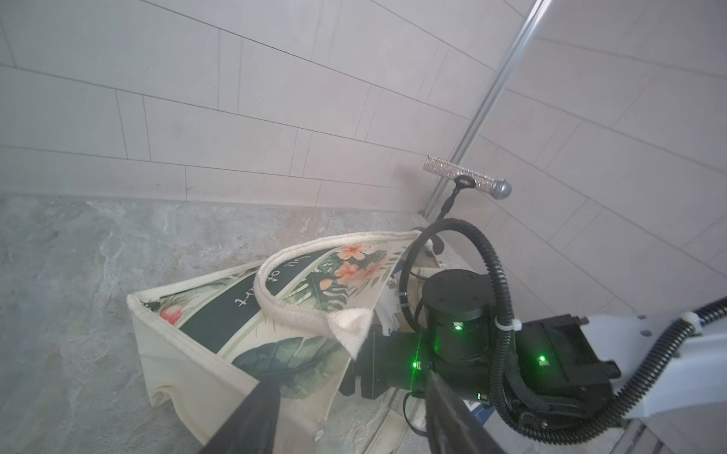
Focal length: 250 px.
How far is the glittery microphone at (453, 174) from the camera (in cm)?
64.7
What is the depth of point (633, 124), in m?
0.529
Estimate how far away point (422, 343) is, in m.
0.253
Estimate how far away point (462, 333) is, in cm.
21.0
